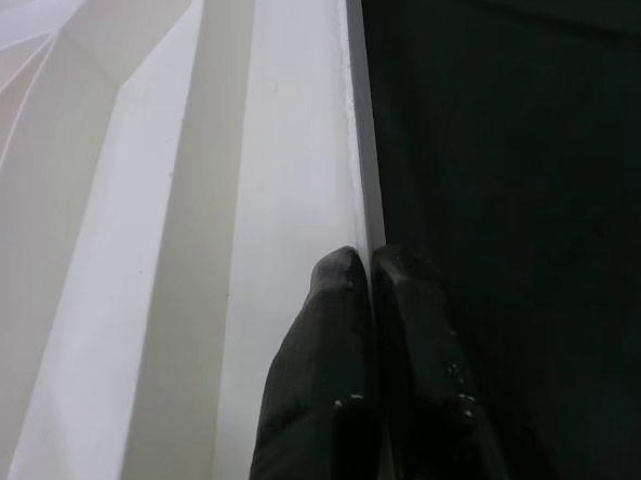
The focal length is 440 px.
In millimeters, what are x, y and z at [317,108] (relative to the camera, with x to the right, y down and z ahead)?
(-1, -47, 156)

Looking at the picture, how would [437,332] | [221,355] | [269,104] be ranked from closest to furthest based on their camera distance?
[437,332]
[221,355]
[269,104]

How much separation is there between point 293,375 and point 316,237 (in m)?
0.073

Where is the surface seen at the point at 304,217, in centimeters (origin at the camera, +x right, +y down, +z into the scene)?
(-0.5, -0.7, 13.8)

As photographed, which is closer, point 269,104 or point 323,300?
point 323,300

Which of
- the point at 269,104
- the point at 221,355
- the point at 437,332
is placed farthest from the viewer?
the point at 269,104

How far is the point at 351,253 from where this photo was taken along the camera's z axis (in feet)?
0.302

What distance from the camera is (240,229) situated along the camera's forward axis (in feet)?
0.474

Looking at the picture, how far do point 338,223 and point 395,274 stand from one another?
0.058 m

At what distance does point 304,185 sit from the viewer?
143 mm

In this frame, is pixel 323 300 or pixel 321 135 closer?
pixel 323 300

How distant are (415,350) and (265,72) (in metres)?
0.145

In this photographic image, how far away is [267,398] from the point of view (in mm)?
65

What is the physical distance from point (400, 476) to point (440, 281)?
0.031m

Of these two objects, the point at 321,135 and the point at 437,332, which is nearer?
the point at 437,332

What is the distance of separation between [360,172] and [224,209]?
0.057 meters

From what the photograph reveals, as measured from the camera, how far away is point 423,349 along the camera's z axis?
0.061m

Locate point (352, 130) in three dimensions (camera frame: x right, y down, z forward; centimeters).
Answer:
(0.9, -3.0, 11.9)

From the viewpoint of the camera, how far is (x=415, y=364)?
0.060m

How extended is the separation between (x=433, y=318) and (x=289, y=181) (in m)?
0.093

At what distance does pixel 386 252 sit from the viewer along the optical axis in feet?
0.279

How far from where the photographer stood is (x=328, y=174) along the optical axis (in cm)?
14.1

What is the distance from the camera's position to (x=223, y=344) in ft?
0.403
